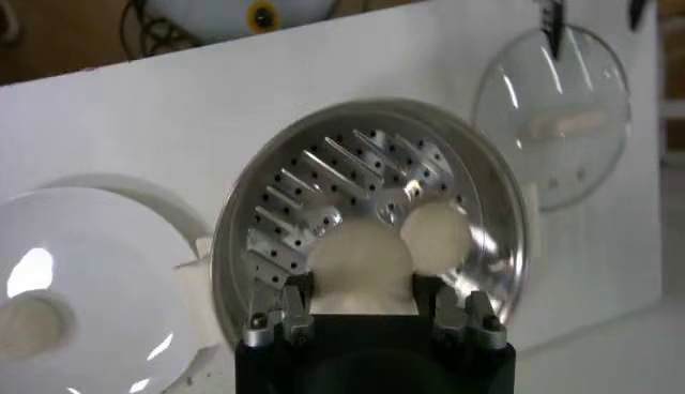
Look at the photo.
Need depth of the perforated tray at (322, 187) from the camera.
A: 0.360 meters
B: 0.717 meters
A: 0.360 meters
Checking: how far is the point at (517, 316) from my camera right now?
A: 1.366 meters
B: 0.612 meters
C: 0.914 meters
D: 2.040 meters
B: 0.612 meters
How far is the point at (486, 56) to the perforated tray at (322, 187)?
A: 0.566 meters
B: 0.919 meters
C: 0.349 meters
C: 0.349 meters
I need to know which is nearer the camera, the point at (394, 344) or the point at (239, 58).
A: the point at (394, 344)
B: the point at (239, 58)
A: the point at (394, 344)
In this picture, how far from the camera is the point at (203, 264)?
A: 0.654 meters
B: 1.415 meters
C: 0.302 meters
C: 0.302 meters
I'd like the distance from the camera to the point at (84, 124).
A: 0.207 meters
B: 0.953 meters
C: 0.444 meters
C: 0.444 meters
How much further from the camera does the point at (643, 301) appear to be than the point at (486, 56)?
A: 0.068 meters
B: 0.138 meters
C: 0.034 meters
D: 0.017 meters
B: 0.138 meters
